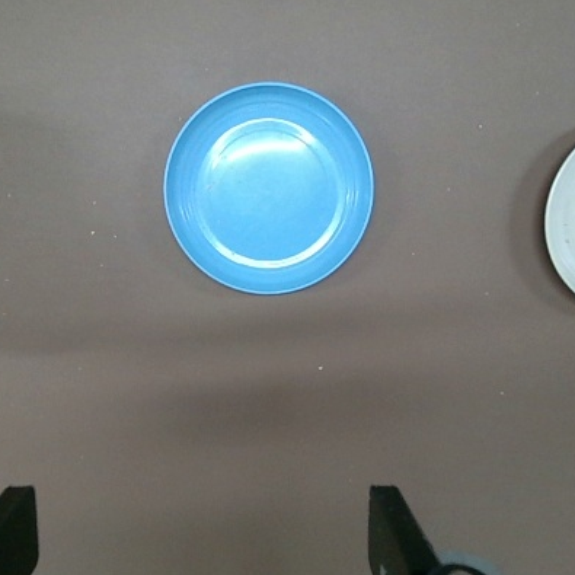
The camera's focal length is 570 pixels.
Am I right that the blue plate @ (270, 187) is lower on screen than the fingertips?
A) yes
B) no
B
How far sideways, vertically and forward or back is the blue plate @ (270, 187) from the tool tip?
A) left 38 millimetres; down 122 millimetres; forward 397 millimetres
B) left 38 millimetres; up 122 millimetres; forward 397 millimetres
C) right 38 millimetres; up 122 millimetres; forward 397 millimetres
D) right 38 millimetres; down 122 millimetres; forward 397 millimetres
C
